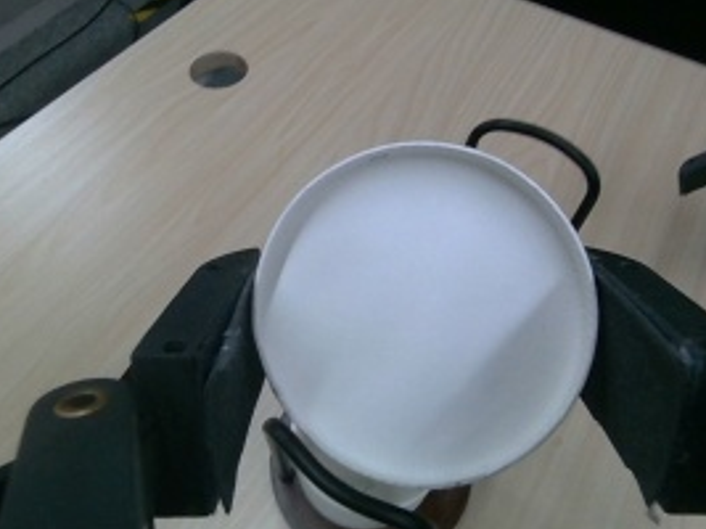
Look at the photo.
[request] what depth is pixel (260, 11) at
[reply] Pixel (260, 11) sits 53.2 cm from the camera.
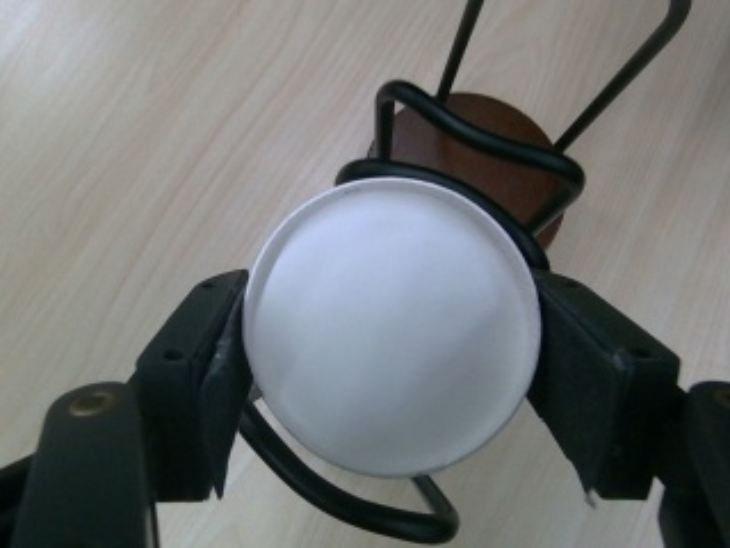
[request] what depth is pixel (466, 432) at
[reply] Pixel (466, 432) sits 8.5 cm from the camera.
